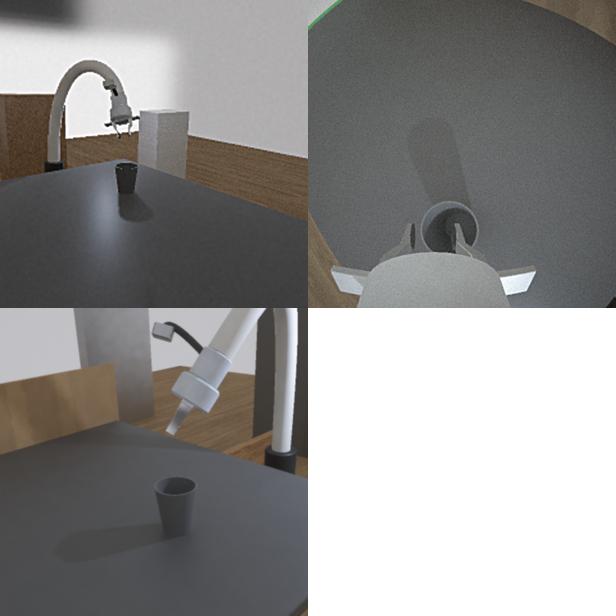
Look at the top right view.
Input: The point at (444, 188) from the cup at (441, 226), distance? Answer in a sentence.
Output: That's roughly 7.8 cm.
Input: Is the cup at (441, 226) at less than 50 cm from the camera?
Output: yes
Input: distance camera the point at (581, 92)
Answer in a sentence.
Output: That's 40.6 cm.
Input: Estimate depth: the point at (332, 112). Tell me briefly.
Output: Estimated at 50.7 cm.
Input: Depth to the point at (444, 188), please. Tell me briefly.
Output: About 38.3 cm from the camera.
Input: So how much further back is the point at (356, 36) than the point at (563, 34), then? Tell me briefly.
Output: 16.3 cm farther.
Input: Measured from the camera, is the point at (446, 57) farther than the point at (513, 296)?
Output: yes
